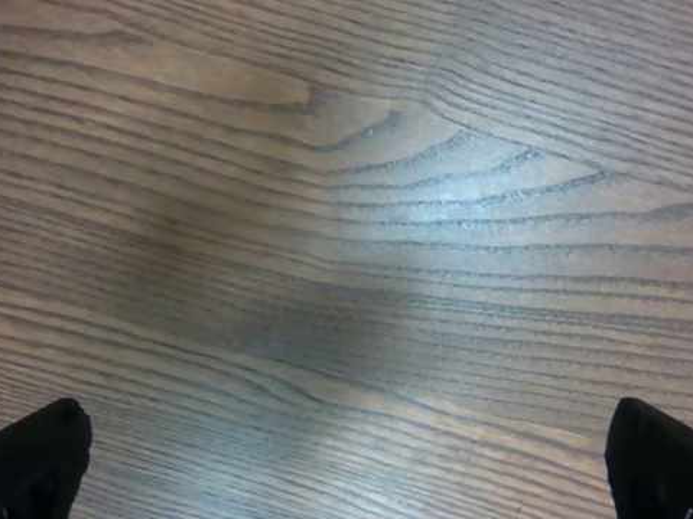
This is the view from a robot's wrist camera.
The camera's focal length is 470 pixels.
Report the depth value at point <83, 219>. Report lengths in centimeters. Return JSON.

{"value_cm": 20.4}

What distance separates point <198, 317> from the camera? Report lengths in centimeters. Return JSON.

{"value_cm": 21.1}

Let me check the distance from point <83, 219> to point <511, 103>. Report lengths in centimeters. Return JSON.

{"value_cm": 19.4}

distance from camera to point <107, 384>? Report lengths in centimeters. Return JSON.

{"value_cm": 21.4}

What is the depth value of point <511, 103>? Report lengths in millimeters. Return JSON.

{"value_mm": 201}

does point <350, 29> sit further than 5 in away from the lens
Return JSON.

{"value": true}

